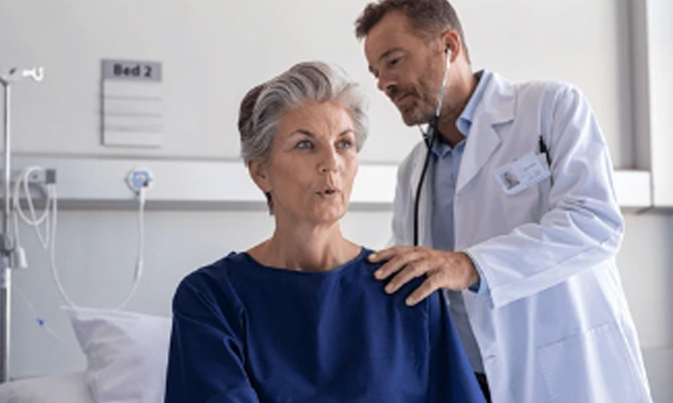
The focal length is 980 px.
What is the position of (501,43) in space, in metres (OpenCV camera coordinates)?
(0.53, -0.51, 3.17)

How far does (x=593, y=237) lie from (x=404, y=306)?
0.45 m

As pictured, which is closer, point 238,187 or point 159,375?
point 159,375

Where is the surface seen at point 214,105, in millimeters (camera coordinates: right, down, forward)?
(-352, -277, 2805)

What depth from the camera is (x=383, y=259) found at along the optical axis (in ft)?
5.43

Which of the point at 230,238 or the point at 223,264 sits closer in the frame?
the point at 223,264

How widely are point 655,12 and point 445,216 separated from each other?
1.52 metres

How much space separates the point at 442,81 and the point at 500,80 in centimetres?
17

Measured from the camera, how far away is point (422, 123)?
2.08 m

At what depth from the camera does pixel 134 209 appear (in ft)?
8.92

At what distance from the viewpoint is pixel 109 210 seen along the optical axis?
2.70m

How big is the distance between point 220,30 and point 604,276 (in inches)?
54.0

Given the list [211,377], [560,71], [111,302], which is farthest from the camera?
[560,71]

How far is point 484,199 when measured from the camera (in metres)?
2.04

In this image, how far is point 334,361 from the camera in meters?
1.55

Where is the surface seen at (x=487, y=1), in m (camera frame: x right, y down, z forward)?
(0.49, -0.65, 3.16)

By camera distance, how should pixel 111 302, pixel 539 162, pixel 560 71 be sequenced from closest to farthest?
pixel 539 162 < pixel 111 302 < pixel 560 71

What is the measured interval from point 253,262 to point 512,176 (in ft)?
2.05

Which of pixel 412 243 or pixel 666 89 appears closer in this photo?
pixel 412 243

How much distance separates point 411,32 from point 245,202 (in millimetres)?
904

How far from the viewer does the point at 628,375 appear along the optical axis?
1.95m

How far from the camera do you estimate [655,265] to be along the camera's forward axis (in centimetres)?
333

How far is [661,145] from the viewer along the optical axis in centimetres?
325
